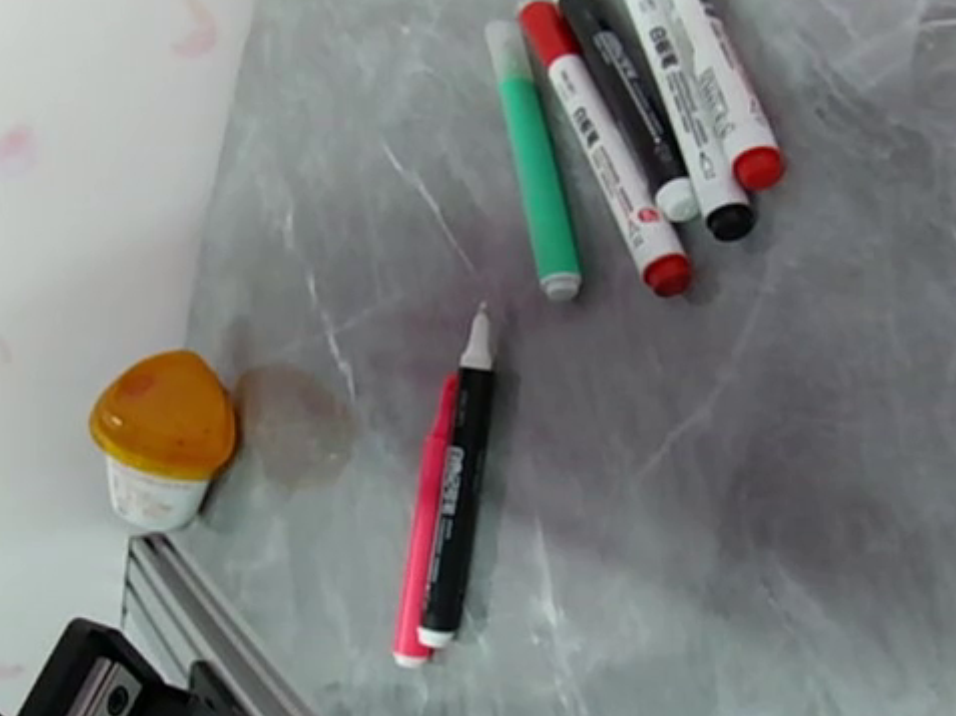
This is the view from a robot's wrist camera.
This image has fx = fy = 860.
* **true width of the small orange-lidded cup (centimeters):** 8.5
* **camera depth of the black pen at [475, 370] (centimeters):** 33.0
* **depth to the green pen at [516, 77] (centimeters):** 32.0
